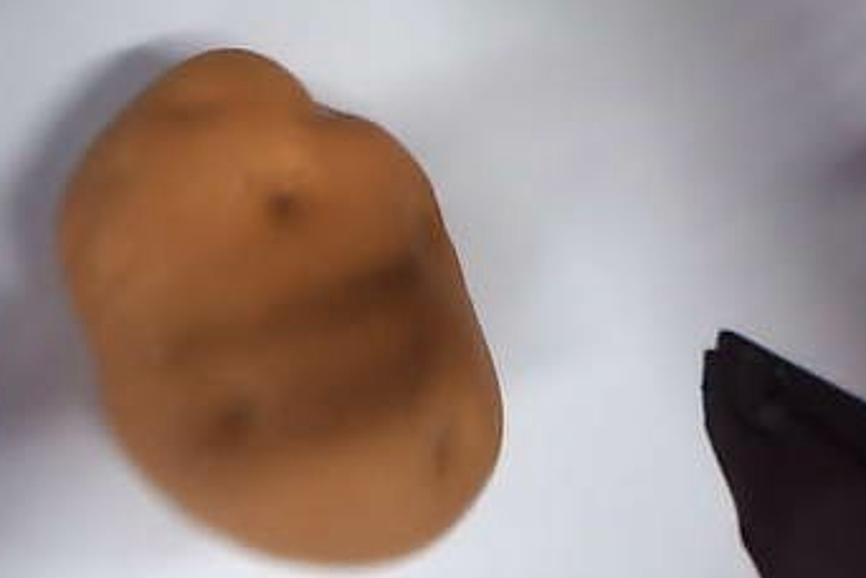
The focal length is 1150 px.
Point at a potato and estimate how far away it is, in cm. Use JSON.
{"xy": [282, 308], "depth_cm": 19.0}
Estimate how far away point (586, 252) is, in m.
0.273
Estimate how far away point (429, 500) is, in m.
0.193
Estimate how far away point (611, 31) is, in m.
0.288
